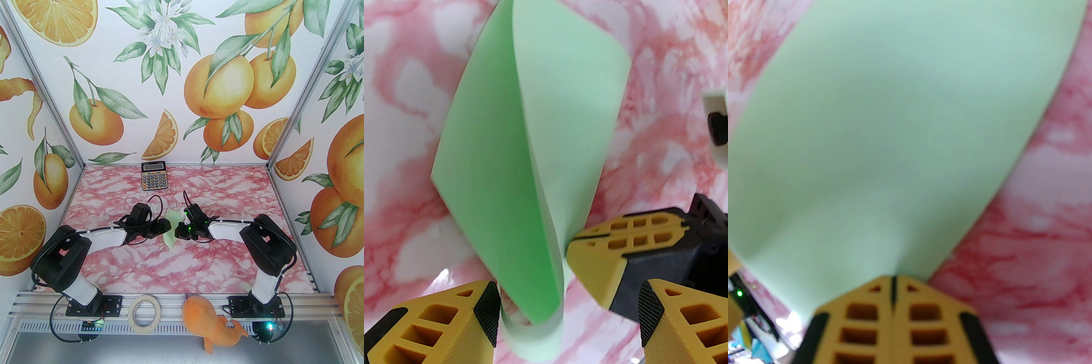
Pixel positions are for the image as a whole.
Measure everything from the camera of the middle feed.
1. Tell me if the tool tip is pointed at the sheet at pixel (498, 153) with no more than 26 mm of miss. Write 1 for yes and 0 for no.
0
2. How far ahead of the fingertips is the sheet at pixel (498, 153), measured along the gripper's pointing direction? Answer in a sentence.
In the gripper's forward direction, the gap from the tips to the sheet at pixel (498, 153) measures 4.0 cm.
